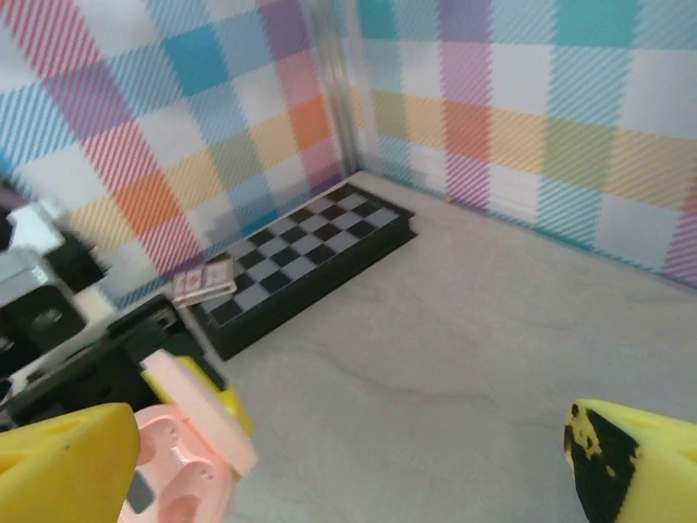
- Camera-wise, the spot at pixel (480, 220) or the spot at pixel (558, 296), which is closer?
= spot at pixel (558, 296)
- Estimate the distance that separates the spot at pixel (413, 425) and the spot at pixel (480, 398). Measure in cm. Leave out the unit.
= 7.8
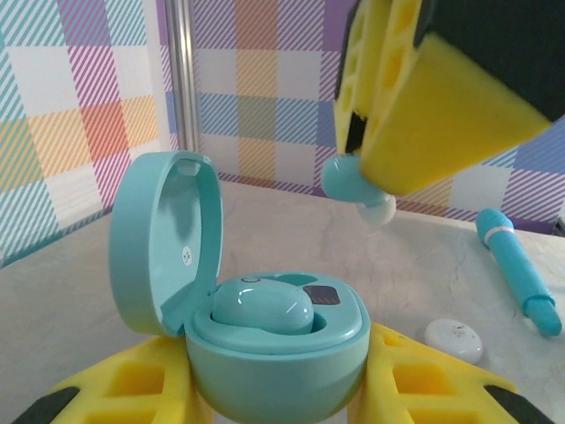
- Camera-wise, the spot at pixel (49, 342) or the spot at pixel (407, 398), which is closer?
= spot at pixel (407, 398)
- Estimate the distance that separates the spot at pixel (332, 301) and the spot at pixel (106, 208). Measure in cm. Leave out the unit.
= 63.6
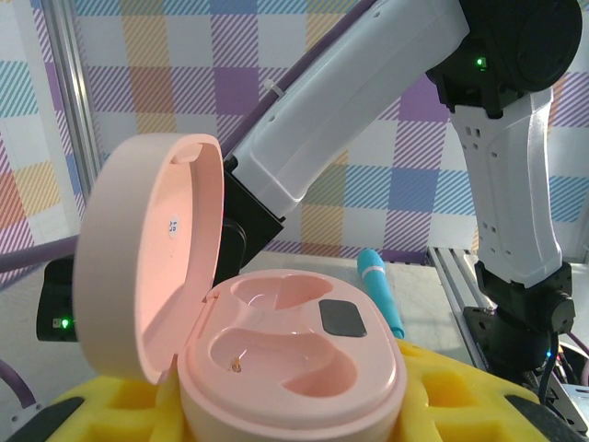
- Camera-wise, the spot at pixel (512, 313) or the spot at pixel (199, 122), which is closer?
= spot at pixel (512, 313)
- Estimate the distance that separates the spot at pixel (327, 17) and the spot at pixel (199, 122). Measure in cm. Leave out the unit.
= 31.0
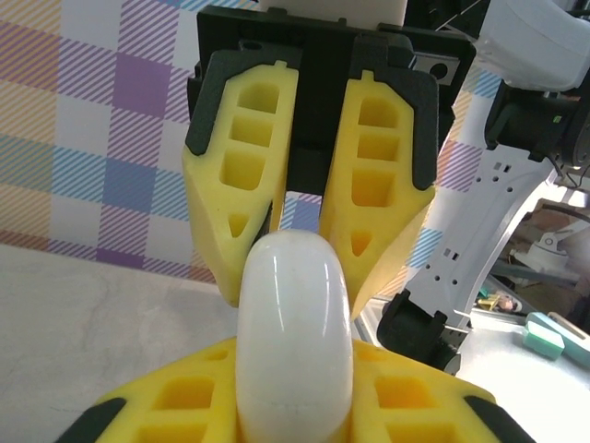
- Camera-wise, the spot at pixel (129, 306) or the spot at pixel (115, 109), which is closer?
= spot at pixel (129, 306)
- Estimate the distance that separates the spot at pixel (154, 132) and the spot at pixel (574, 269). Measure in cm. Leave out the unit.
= 135.7
